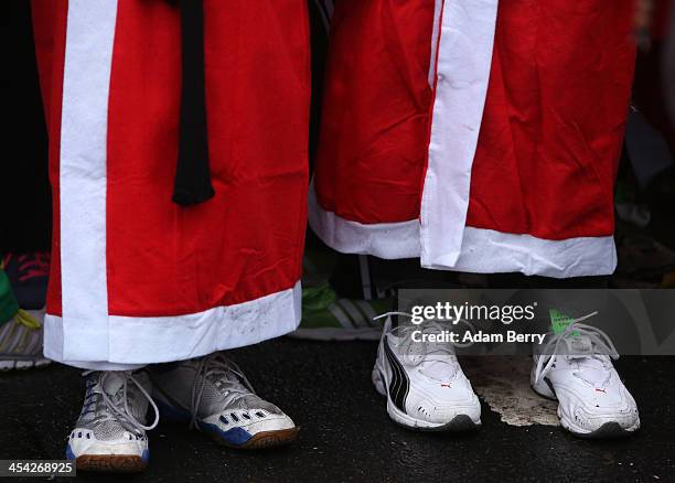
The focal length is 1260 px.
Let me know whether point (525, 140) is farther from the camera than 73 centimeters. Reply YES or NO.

YES

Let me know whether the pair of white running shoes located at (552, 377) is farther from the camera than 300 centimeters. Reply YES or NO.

NO

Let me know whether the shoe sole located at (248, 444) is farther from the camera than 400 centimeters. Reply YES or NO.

NO

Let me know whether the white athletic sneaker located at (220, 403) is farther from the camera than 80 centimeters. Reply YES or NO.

YES

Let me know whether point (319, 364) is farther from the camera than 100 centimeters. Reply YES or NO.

YES

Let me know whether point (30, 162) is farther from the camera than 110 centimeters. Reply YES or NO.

YES

